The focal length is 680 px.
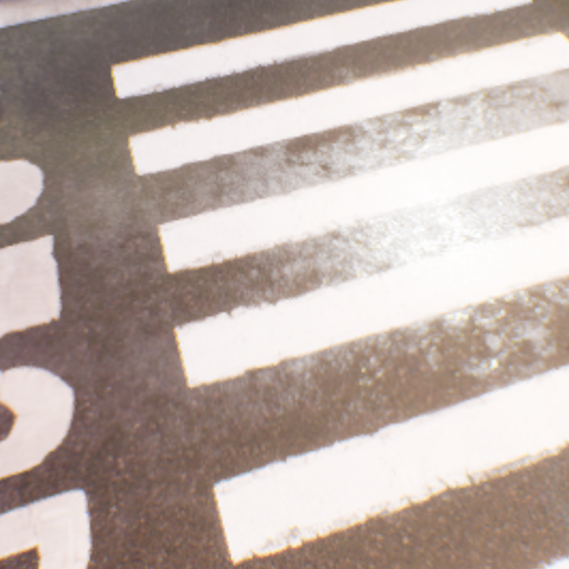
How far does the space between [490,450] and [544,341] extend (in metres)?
0.67

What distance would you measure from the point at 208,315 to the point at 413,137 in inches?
70.2

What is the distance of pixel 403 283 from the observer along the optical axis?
3847mm

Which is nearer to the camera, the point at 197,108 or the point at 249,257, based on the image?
the point at 249,257

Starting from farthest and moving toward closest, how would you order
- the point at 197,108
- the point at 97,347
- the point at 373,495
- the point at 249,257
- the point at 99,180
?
the point at 197,108 → the point at 99,180 → the point at 249,257 → the point at 97,347 → the point at 373,495

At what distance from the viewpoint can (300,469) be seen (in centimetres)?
336

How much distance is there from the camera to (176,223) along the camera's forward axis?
406cm

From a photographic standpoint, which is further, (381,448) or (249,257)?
(249,257)

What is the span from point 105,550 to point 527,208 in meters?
2.90

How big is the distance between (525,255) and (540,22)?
2092mm

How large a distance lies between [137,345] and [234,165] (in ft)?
4.31

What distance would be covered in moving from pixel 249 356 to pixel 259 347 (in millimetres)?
73

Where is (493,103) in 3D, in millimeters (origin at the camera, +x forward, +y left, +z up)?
(4513, -1388, 1230)

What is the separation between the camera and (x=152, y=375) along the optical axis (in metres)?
3.60

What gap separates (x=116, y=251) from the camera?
397 centimetres

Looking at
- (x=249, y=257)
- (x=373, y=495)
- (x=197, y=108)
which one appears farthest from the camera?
(x=197, y=108)

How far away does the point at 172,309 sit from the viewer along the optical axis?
3.78 meters

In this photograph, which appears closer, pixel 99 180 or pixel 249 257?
pixel 249 257

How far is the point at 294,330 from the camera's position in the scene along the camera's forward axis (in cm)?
371

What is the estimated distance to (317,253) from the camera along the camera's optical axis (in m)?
3.95

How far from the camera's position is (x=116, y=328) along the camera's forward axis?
3.73 meters

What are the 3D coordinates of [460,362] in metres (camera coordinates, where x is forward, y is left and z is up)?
(3.62, -0.89, -0.37)

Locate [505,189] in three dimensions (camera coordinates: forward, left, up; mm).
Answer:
(4157, -1332, 600)
